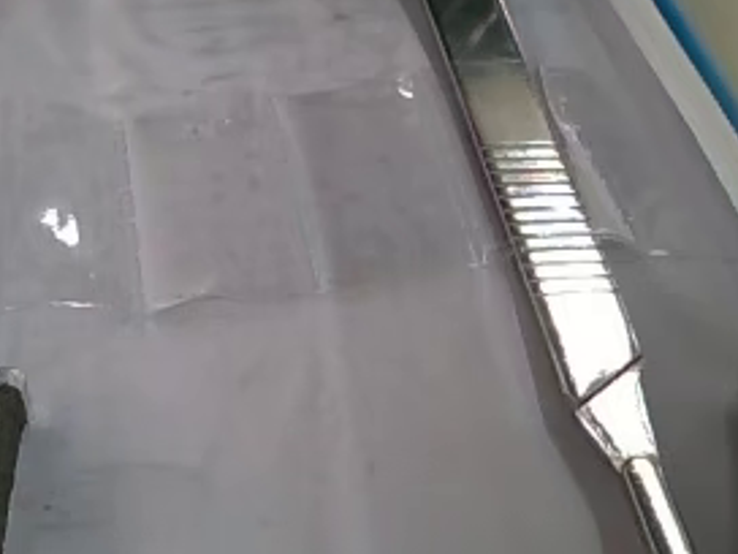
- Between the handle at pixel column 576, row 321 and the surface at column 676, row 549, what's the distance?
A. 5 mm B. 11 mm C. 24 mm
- C
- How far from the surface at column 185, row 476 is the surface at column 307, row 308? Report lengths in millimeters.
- 20 mm
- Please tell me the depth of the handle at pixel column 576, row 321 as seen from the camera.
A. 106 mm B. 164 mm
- A
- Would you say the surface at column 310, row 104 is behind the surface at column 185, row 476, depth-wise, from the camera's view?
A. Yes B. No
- A
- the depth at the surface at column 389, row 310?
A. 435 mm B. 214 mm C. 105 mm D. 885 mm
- C
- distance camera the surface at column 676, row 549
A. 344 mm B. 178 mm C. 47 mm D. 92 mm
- D
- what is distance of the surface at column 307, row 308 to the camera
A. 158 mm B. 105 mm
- B
